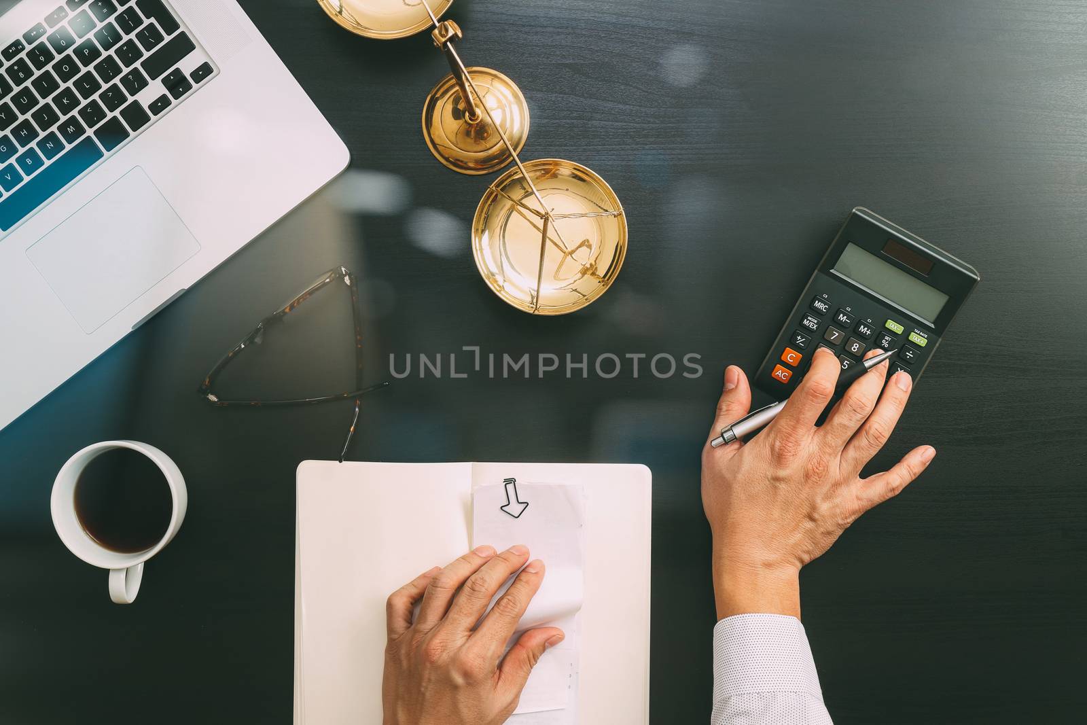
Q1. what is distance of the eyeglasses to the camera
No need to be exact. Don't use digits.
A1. fifty-two centimetres

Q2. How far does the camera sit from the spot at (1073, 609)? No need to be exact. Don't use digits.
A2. fifty-three centimetres

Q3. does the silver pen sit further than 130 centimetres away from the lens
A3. nope

